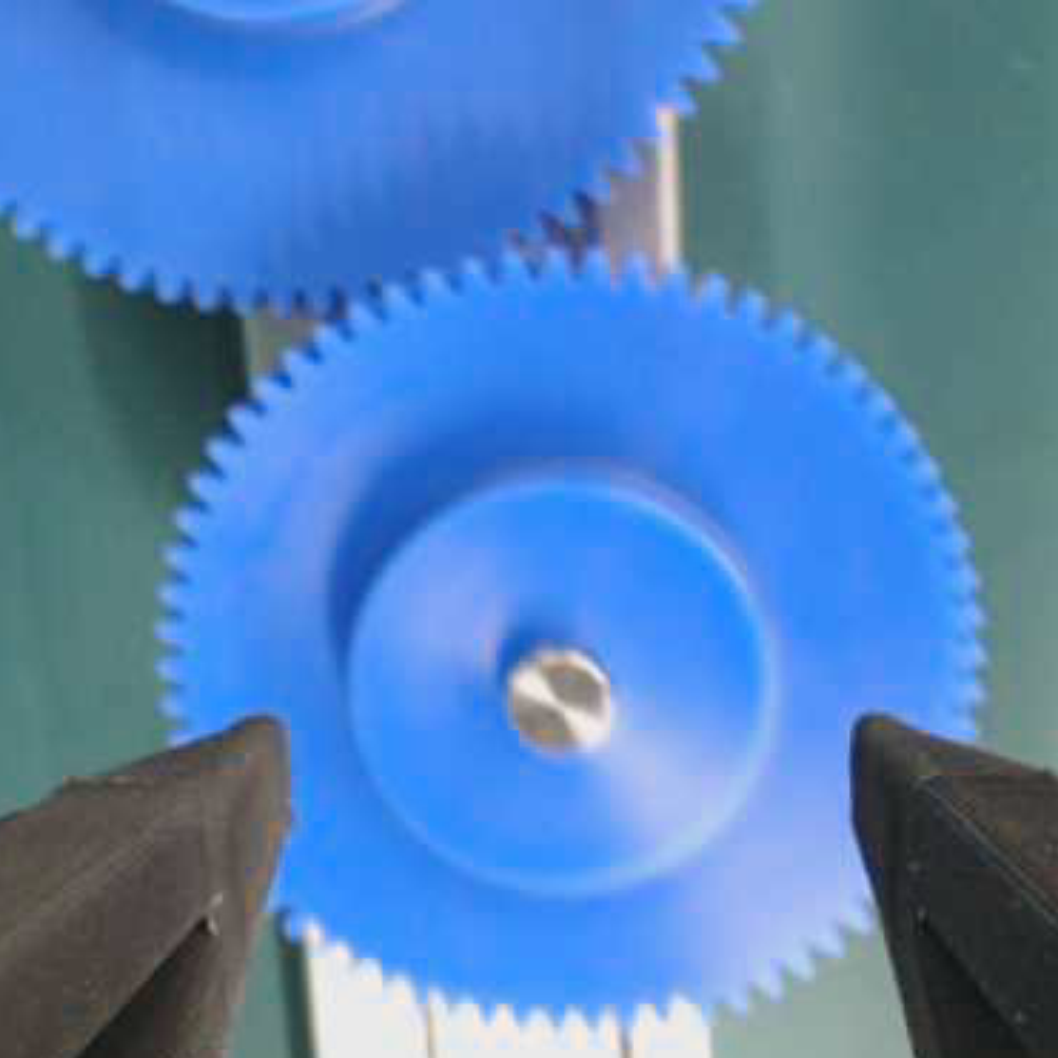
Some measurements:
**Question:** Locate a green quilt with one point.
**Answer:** No green quilt in view, so I can't say.

